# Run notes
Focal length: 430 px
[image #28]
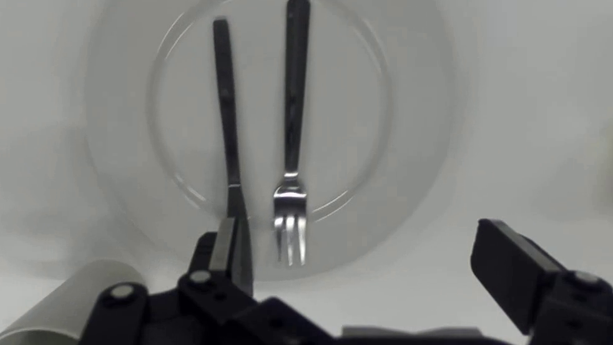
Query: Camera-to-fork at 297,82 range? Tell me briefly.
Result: Roughly 30.7 cm from the viewpoint.
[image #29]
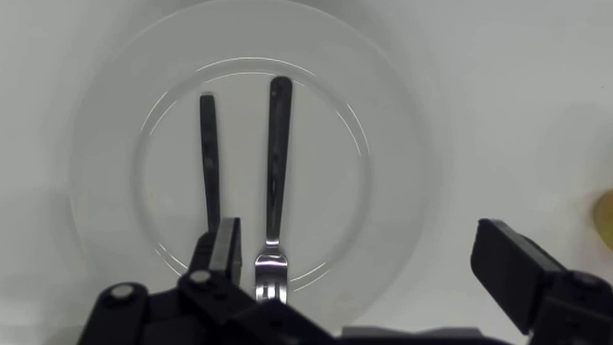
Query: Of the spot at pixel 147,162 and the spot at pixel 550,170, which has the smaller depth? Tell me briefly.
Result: The spot at pixel 147,162, I think.
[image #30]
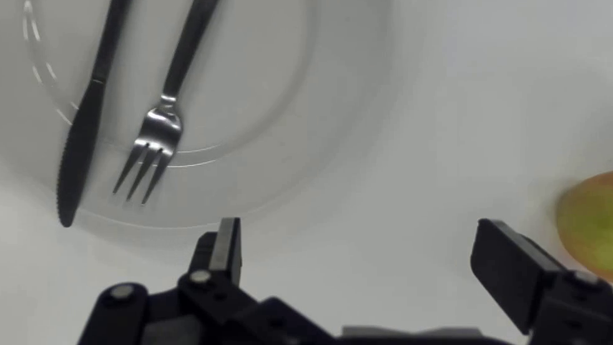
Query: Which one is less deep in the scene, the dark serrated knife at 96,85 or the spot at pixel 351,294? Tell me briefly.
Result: Should be the dark serrated knife at 96,85.
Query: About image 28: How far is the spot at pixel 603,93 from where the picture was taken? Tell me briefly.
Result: Its depth is about 34.6 cm.
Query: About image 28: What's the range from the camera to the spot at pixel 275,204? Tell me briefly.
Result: Approximately 33.0 cm.
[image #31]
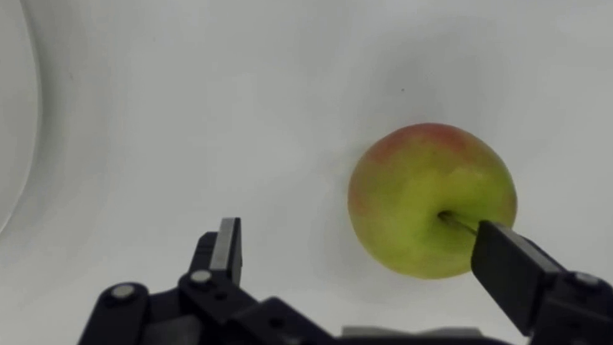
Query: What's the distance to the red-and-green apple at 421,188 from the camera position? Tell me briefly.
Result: 17.2 cm or so.
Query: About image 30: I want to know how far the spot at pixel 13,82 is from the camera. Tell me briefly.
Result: Estimated at 25.0 cm.
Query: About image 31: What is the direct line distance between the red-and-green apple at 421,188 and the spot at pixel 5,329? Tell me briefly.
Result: Just about 24.7 cm.
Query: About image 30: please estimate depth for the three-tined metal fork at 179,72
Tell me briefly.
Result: Looks like 25.9 cm.
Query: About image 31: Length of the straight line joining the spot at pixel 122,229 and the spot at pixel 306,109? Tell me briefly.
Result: That's roughly 12.1 cm.
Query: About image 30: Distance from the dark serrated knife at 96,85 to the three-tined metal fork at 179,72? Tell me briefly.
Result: Around 5.1 cm, point to point.
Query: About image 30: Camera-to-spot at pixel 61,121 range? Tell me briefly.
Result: The depth is 25.7 cm.
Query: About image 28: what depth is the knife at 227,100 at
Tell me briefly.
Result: 30.3 cm or so.
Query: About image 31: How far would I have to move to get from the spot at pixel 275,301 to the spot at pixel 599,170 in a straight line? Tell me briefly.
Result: Approximately 22.6 cm.
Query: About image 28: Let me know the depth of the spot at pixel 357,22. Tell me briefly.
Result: It's 30.2 cm away.
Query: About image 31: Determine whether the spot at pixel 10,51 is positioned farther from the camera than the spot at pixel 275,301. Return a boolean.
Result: True
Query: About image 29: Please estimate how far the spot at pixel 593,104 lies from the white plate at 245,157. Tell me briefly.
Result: It comes to 27.4 cm.
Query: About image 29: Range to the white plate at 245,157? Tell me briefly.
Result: It's 31.5 cm away.
